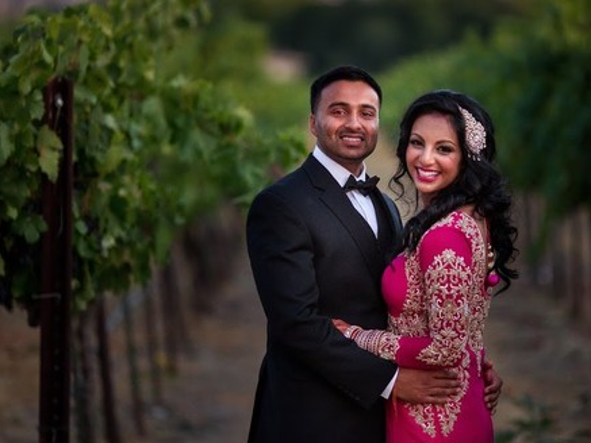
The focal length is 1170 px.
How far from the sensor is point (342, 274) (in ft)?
13.9

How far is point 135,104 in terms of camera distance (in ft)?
21.6

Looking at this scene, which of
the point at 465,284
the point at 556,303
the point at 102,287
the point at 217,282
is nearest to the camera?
the point at 465,284

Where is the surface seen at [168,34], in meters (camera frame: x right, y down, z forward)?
(-0.77, -1.14, 7.11)

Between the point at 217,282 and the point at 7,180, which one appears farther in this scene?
the point at 217,282

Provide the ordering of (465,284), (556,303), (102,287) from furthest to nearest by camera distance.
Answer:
(556,303), (102,287), (465,284)

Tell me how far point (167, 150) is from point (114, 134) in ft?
3.89

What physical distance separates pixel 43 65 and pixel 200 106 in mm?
1625

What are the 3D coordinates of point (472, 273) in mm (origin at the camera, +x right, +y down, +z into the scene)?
(616, 181, 4048)

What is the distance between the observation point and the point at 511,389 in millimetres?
12311

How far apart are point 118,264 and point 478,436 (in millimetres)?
2560

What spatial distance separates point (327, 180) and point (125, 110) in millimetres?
2304

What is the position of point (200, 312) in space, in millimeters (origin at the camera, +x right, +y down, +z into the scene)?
(-1522, 1469, 18877)

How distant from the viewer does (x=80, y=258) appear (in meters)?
5.81

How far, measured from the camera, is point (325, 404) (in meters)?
4.29

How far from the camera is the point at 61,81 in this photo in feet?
17.0

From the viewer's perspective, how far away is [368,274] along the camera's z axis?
4.29 m

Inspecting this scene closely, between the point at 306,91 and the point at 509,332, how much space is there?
42450 mm

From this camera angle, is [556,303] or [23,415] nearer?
[23,415]

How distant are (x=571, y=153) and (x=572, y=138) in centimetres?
49

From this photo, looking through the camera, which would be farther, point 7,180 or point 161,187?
point 161,187

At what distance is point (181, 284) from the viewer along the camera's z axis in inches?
913
